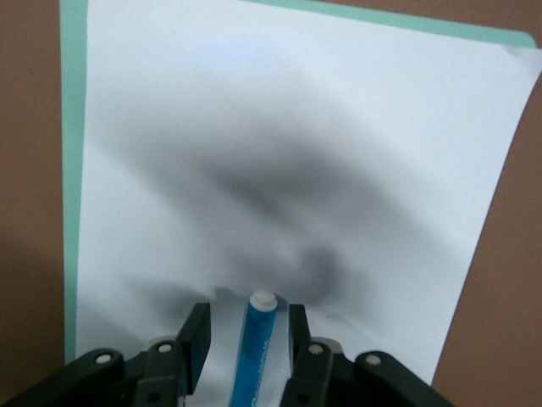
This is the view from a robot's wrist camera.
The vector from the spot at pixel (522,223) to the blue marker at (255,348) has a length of 15.7 cm.
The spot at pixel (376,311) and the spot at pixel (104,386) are 13.8 cm apart.
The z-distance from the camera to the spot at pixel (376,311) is 18.3 cm.
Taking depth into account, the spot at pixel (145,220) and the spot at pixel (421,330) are 16.6 cm apart.
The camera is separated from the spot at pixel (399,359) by 18.9 cm.
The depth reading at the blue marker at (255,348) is 18.0 cm.
